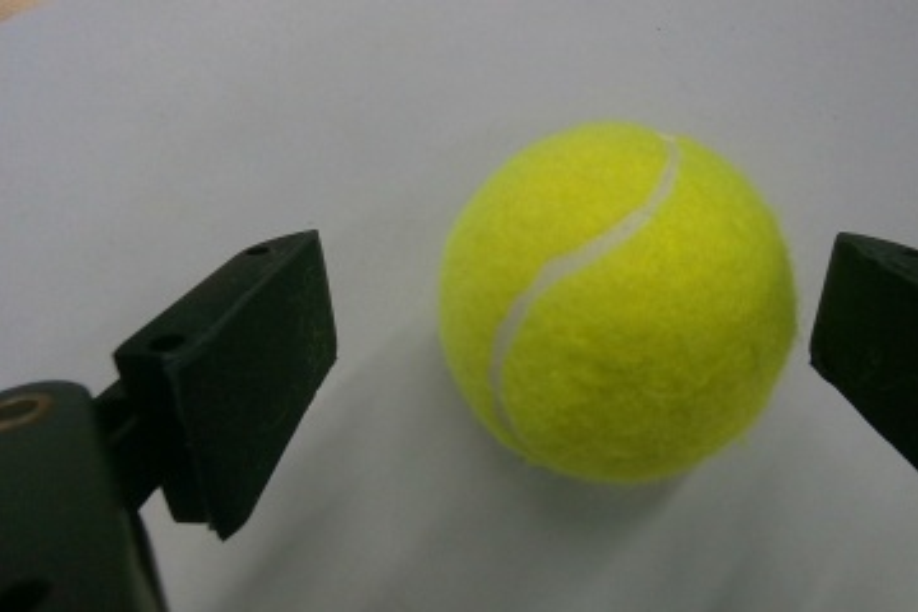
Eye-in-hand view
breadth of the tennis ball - 59mm.
